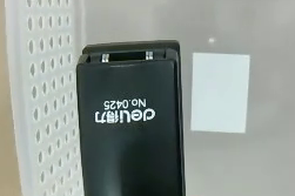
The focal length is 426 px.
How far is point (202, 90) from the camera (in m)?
0.262
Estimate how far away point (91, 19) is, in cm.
25.6
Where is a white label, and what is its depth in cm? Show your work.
Location: (220, 93)
Edges: (219, 132), (221, 54)
Size in pixels = √((221 - 219)² + (132 - 54)²) = 78 px
Physical size ≈ 4.9 cm
Depth = focal length · physical size / size in pixels = 426 · 4.9 / 78 = 26.8 cm
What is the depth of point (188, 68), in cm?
25.9
